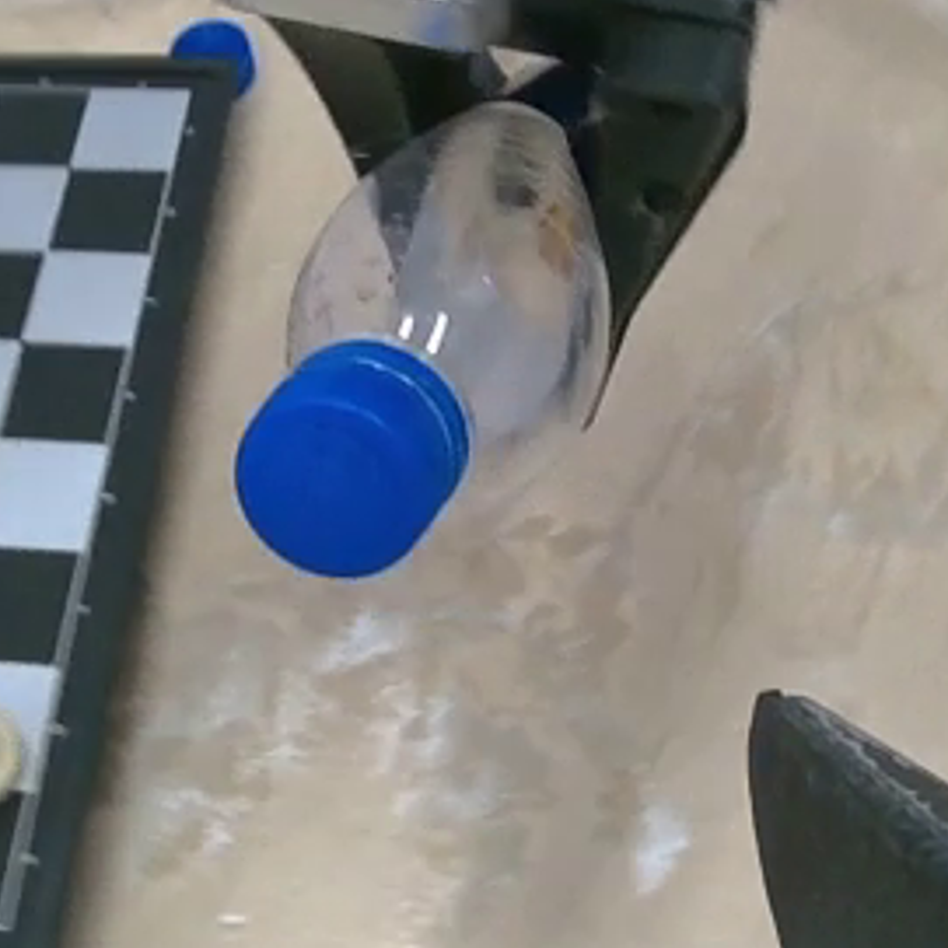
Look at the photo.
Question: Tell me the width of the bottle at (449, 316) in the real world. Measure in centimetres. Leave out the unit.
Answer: 5.7

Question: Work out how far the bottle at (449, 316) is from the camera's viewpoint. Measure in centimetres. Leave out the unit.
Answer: 21.4

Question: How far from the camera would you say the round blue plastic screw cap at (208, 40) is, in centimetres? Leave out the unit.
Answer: 49.4

